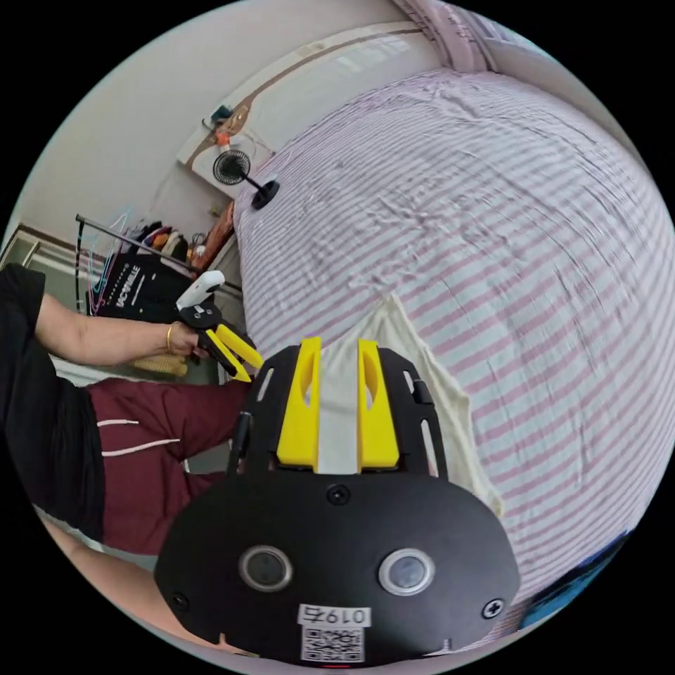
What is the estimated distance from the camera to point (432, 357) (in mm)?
286

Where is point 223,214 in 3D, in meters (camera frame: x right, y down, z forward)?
(-0.806, -0.882, 1.047)

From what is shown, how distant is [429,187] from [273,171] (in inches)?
38.35

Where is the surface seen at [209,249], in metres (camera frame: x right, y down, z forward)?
(-0.852, -0.608, 1.039)

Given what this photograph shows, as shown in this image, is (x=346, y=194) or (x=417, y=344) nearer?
(x=417, y=344)

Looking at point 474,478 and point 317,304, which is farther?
point 317,304

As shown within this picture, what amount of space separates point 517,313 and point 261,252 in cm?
75.9

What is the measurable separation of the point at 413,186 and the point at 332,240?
9.86 inches

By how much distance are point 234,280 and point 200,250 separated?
1.117ft

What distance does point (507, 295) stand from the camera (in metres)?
0.237

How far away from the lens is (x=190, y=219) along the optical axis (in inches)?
43.57

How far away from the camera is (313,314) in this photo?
1.467 feet

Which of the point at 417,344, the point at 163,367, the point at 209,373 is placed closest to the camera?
the point at 417,344

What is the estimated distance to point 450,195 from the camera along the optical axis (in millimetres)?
319

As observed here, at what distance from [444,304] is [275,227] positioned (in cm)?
66.7

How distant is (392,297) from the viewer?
1.144ft

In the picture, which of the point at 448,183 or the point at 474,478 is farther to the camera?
the point at 448,183

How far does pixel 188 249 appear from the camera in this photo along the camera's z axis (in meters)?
1.189

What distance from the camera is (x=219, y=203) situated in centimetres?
110.5

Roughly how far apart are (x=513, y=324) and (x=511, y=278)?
79 mm

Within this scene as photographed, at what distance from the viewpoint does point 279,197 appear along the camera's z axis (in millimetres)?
707

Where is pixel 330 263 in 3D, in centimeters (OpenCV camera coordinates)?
(-2.3, -19.3, 45.3)

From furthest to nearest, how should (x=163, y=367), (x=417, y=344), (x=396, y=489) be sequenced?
(x=163, y=367) > (x=417, y=344) > (x=396, y=489)
